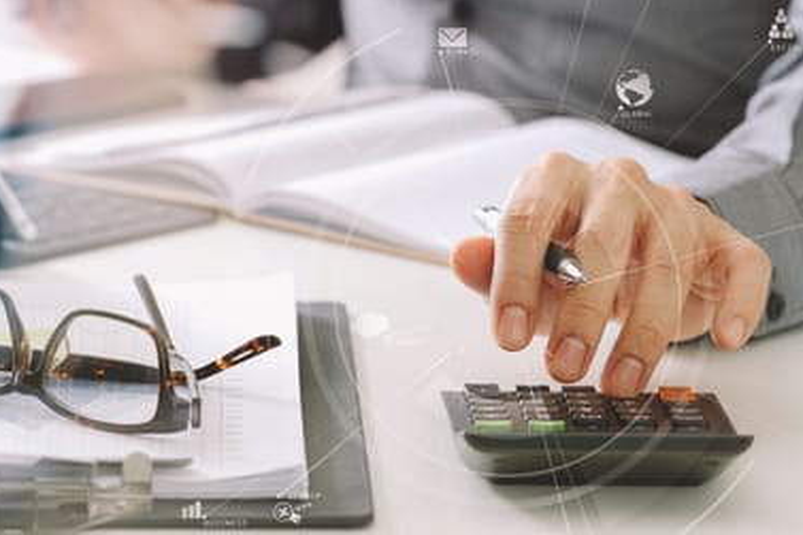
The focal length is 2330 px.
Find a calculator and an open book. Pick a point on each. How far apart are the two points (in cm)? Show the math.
Calculator: at (593, 435), depth ≈ 98.6 cm
Open book: at (356, 169), depth ≈ 118.1 cm
Difference across the image ≈ 15.5 cm
Depth difference = 118.1 - 98.6 = 19.5 cm
Total distance = sqrt(difference across the image^2 + depth difference^2) = sqrt(15.5^2 + 19.5^2) = 24.9 cm
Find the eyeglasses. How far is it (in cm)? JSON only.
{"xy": [71, 361], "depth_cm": 103.2}
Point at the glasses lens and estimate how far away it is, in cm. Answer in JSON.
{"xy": [105, 371], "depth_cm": 102.7}
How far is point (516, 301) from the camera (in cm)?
102.2
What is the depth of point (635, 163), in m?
1.035
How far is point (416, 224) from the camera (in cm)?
112.0
